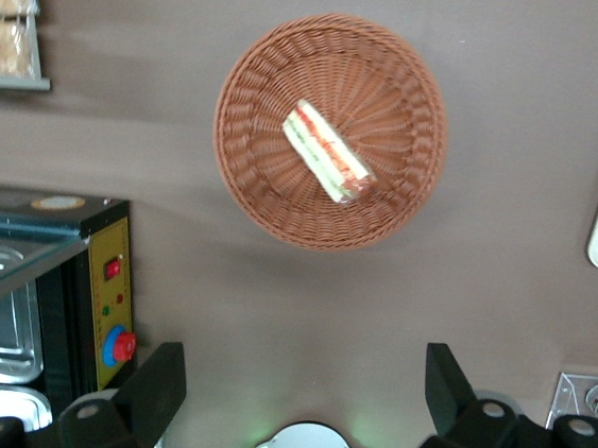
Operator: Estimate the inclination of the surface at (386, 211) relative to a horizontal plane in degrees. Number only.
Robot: 52
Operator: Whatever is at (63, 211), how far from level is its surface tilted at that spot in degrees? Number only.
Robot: 89
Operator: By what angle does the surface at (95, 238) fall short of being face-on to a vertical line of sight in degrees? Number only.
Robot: 88
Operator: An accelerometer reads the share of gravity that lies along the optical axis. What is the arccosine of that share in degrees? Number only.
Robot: 18
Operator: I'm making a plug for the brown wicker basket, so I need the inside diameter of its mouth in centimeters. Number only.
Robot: 27.5
